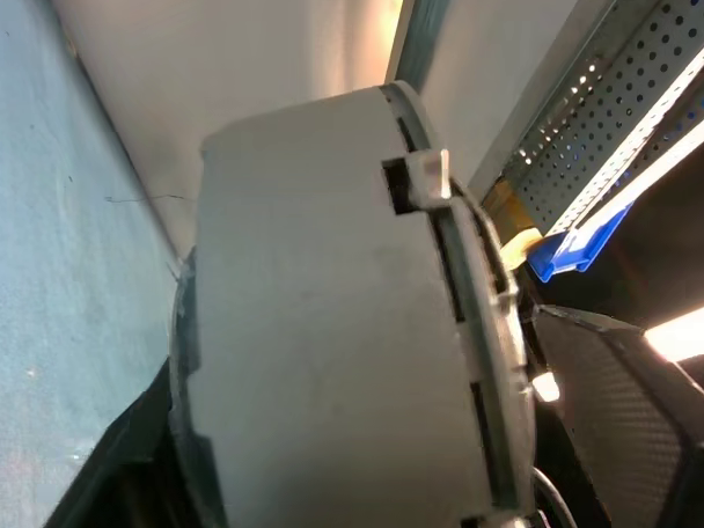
Give the depth of the surface at <248, 301> relative to the camera. -> 6.4 centimeters
How far back from the surface at <386, 251> is the surface at <583, 61> along the optical axis? -> 56.7 centimeters
Compute the depth of the surface at <390, 280> in camera coordinates. -> 6.2 centimeters
How far off is the surface at <248, 301> from the surface at <390, 280>? -> 2.0 centimeters
Could you tell me how far apart the surface at <227, 429> and the surface at <556, 215> really are? -> 91.2 centimeters
So which is further, the surface at <227, 429> or the surface at <556, 215>? -> the surface at <556, 215>
How far is the surface at <583, 61> located from the surface at <44, 293>? -> 69.4 centimeters
From this vantage point, how far off is the surface at <44, 293>? -> 28.5 centimeters
